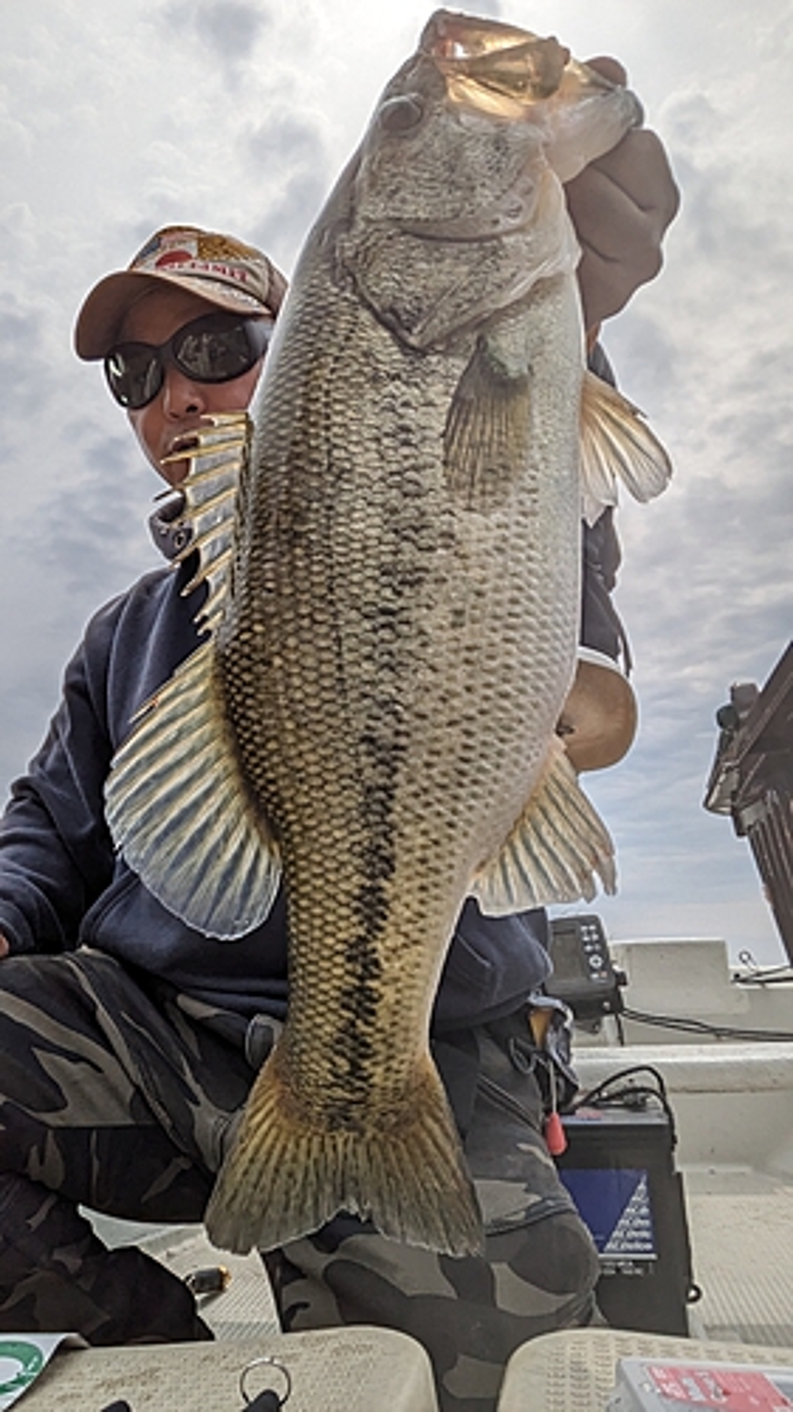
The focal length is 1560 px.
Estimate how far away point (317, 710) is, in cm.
86.6
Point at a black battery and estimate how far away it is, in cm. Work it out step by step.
Pixel: (633, 1212)
Opposite edges: (608, 1108), (661, 1331)
Apparent size = sqrt((661 - 608)^2 + (1331 - 1108)^2) = 229 px
Physical size ≈ 19.7 cm
Distance = focal length * physical size / apparent size = 1560 * 19.7 / 229 = 134.2 cm
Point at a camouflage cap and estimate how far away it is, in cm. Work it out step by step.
Pixel: (184, 269)
Opposite edges: (80, 312), (266, 258)
Apparent size = sqrt((266 - 80)^2 + (312 - 258)^2) = 194 px
Physical size ≈ 17.7 cm
Distance = focal length * physical size / apparent size = 1560 * 17.7 / 194 = 142.3 cm
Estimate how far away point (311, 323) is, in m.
0.925
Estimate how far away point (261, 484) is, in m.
0.896
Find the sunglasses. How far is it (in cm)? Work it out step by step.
Pixel: (187, 354)
Opposite edges: (108, 382), (272, 328)
Apparent size = sqrt((272 - 108)^2 + (382 - 328)^2) = 173 px
Physical size ≈ 15.2 cm
Distance = focal length * physical size / apparent size = 1560 * 15.2 / 173 = 137.1 cm
